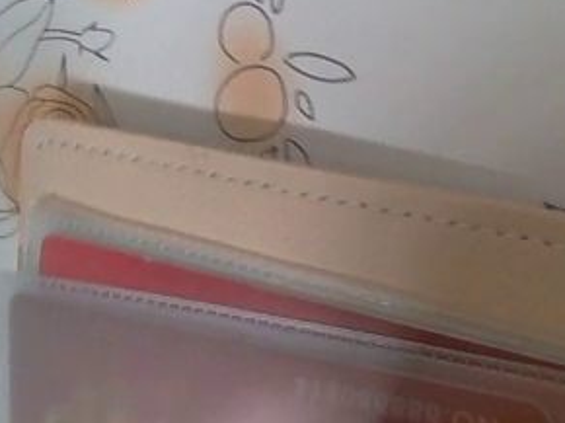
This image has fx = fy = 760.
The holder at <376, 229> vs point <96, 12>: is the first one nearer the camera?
Yes

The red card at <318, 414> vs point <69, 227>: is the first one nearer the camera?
Yes

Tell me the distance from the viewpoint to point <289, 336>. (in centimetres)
10cm

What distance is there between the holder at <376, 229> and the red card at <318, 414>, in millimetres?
26mm

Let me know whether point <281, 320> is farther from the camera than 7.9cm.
Yes

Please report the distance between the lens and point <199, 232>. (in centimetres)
11cm

